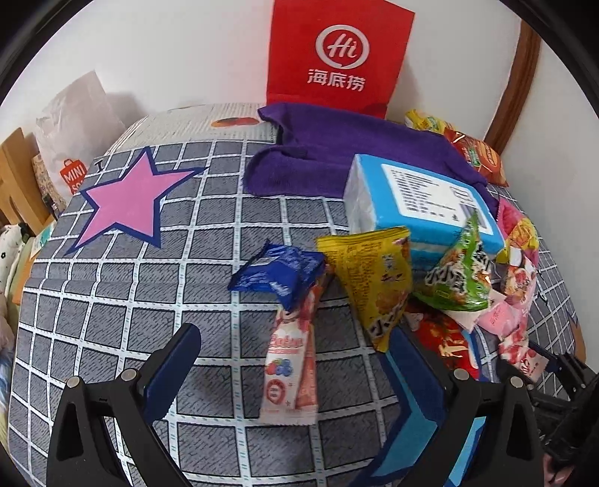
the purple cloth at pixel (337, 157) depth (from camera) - 28 centimeters
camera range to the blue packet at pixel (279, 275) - 14 centimeters
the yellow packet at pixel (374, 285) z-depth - 13 centimeters
